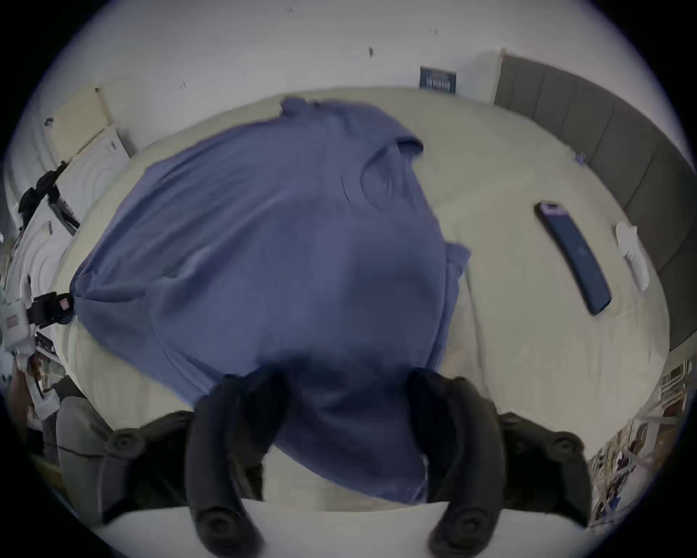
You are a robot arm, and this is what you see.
### Camera-to-point at (x=286, y=232) range? Tell me briefly.
About 8.6 inches.

### Distance of the point at (x=512, y=347) from the lens? Tell me briefly.
Its depth is about 4.4 inches.

### Which is more close to camera, the point at (x=304, y=155) or the point at (x=441, y=344)? Tell me briefly.
The point at (x=441, y=344) is nearer.

### Estimate the distance between the camera and the point at (x=479, y=207). Tell me briefly.
I'd say 6.8 inches.

### Is the distance from the camera to the point at (x=414, y=356) smaller than the distance from the camera to the point at (x=265, y=243)? (Y/N)
Y

### Kindly provide the distance between the point at (x=286, y=232) and the point at (x=512, y=347). Tell me briefly.
Looks like 9.3 inches.

### How far would I have to move to get from the point at (x=441, y=344) to the point at (x=479, y=207) in a straight line? Tell me briefly.
The distance is about 5.7 inches.

